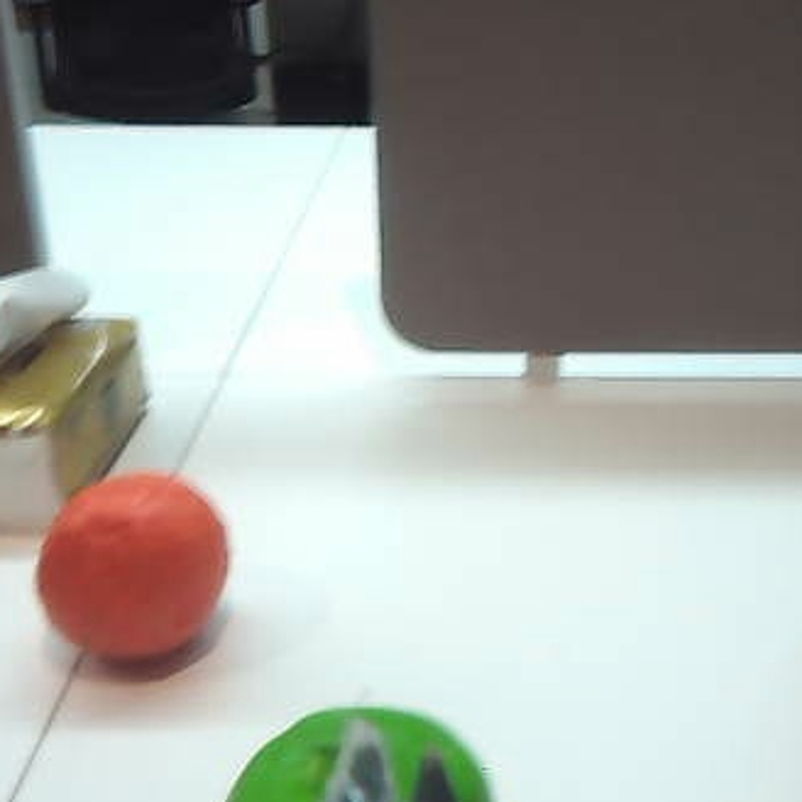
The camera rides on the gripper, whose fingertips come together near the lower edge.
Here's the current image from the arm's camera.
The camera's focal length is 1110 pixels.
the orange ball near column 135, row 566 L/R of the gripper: left
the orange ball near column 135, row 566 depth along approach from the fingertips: 25.7 cm
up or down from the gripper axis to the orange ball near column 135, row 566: down
